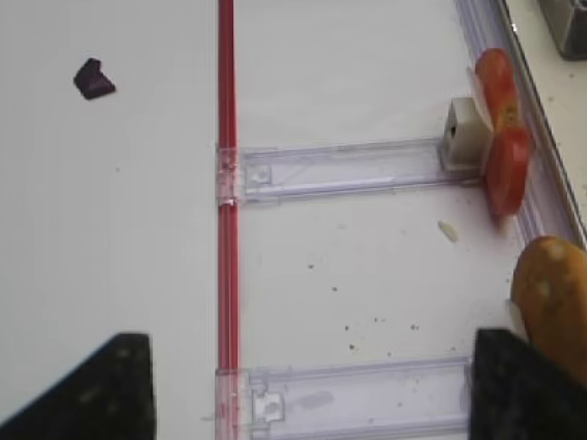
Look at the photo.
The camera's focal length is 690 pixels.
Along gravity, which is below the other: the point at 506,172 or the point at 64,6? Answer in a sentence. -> The point at 64,6 is lower.
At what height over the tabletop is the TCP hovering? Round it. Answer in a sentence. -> The tips are 21 cm up.
